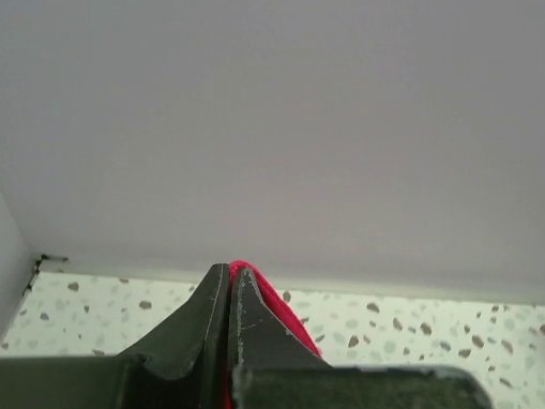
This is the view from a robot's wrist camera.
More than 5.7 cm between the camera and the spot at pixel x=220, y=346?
yes
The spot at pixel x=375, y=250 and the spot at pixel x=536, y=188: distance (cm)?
22.0
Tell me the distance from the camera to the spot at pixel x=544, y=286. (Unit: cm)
66.1
